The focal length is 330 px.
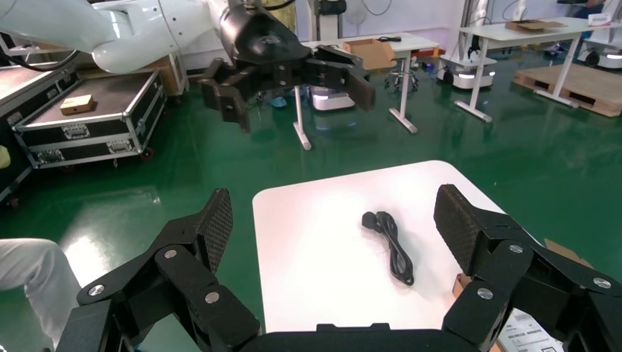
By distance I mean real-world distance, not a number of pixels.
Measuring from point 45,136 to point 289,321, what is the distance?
7.446ft

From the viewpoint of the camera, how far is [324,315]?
544 millimetres

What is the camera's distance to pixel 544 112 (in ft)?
9.331

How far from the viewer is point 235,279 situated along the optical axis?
1481 mm

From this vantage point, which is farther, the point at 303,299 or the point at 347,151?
the point at 347,151

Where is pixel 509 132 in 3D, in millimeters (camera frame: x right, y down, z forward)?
(1569, -348, 2548)

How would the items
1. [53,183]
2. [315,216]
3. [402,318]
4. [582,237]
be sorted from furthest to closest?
1. [53,183]
2. [582,237]
3. [315,216]
4. [402,318]

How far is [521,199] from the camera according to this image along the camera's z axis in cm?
184.8

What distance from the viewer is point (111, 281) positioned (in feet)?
0.299

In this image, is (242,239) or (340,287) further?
(242,239)

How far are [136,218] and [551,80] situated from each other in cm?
381.1

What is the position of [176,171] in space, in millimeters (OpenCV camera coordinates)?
(-940, -31, 2270)

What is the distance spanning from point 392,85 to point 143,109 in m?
2.473

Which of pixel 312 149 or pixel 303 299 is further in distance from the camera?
pixel 312 149

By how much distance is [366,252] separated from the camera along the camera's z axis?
0.656 meters

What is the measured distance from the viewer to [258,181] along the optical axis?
213.1 centimetres

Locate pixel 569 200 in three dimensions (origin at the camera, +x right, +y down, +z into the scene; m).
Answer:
(1.477, 0.140, 1.828)

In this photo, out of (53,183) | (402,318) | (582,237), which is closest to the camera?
(402,318)

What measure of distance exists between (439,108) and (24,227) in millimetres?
3193

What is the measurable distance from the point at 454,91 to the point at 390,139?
53.16 inches

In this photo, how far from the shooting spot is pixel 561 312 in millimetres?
93

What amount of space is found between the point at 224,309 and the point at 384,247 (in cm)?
62.4

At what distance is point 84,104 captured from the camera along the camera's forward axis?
213.1 centimetres
